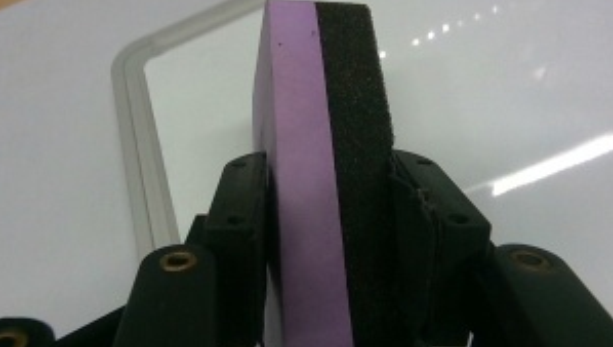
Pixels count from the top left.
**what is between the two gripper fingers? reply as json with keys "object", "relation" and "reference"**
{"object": "purple and black eraser", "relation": "between", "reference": "gripper fingers"}

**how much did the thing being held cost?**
can't tell from the photo

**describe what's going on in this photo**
a black two-fingered gripper is holding a block with a purple layer and a dark, spongy-looking layer, which looks like a board eraser. behind it is a blank white board with a light grey frame, lying on a pale surface. some light is reflecting off the board's shiny face.

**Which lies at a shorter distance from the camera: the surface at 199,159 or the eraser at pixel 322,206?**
the eraser at pixel 322,206

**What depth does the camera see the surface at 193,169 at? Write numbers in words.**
nineteen centimetres

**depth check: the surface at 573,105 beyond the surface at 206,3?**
no

